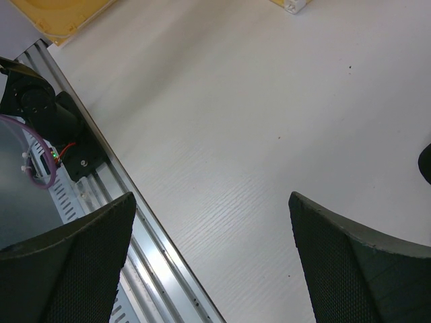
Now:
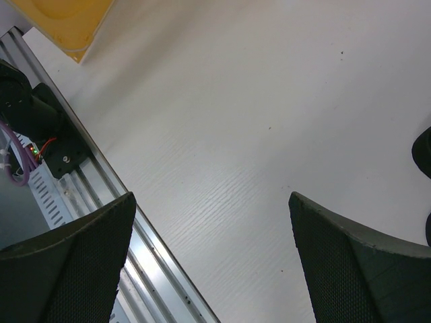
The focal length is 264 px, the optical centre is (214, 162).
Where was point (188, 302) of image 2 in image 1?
[197, 304]
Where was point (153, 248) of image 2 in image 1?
[164, 251]
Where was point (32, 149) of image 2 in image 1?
[52, 153]
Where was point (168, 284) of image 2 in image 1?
[177, 286]
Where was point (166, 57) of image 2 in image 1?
[181, 69]
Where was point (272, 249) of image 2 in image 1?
[279, 254]
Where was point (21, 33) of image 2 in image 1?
[46, 46]
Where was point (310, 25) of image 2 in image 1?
[319, 40]
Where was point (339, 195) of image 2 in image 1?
[346, 203]
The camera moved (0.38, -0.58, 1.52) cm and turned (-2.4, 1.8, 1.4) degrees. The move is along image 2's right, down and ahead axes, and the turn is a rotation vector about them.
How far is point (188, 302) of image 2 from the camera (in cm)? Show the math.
Match in image 1: (197, 304)
Lens distortion: small
Corrected for the turn = (197, 304) rotated by (2.4, -1.8, -1.4) degrees = (192, 291)
Parallax in y = 291 − 302 = -11 px
Pixels from centre = 291 − 162 = 129 px
Depth = (focal length × move down − pixels from centre × move ahead) / parallax = (264 × (-0.58) − 129 × 1.52) / (-11) = (-153.12 − 196.08) / (-11) = -349.2 / (-11) = 31.7 cm
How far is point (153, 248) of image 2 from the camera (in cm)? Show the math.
Match in image 1: (164, 251)
Lens distortion: small
Corrected for the turn = (164, 251) rotated by (2.4, -1.8, -1.4) degrees = (158, 241)
Parallax in y = 241 − 248 = -7 px, too small to triangulate
Depth ≈ 34.7 cm
